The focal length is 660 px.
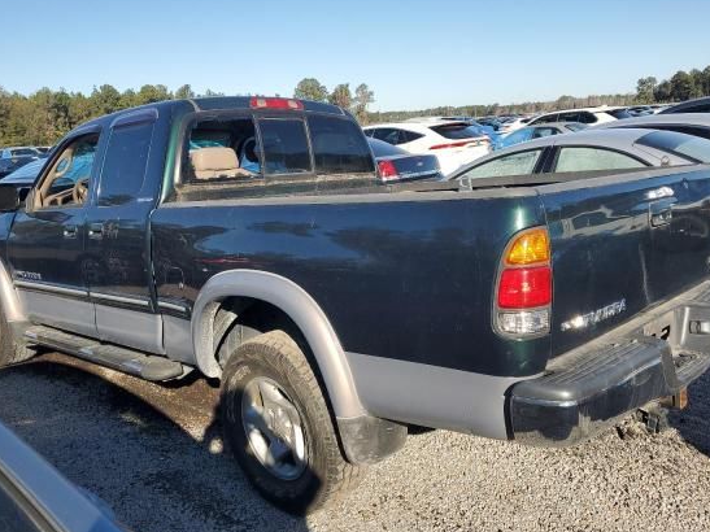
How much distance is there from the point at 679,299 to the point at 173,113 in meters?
2.96

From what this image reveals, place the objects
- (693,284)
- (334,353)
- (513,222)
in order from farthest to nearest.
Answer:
1. (693,284)
2. (334,353)
3. (513,222)

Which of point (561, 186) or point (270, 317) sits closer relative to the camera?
point (561, 186)

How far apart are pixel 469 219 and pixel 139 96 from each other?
193 feet

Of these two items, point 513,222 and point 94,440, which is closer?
point 513,222

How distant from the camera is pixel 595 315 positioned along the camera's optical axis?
8.77ft

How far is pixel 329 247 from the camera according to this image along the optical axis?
2777mm

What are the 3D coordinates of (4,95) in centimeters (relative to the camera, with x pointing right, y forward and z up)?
(-3279, 6184, 1597)

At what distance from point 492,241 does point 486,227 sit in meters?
0.06

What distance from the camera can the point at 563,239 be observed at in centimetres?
248

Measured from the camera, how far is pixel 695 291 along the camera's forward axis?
3.44 meters

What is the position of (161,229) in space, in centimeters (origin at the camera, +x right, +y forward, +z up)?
(-105, 360, 20)

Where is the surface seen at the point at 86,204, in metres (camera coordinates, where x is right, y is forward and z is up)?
(-1.72, 4.23, 0.39)

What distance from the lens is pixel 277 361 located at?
309cm

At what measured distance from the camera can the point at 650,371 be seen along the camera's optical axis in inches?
105

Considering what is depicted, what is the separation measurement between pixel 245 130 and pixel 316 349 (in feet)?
6.76

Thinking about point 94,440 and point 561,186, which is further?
point 94,440

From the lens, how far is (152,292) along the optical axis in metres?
3.74

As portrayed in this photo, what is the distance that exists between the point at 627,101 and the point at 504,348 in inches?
2195

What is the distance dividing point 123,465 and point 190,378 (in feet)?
4.30

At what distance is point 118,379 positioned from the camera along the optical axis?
17.1 feet

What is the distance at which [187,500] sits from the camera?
339 cm

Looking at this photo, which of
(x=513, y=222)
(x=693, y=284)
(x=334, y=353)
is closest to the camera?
(x=513, y=222)
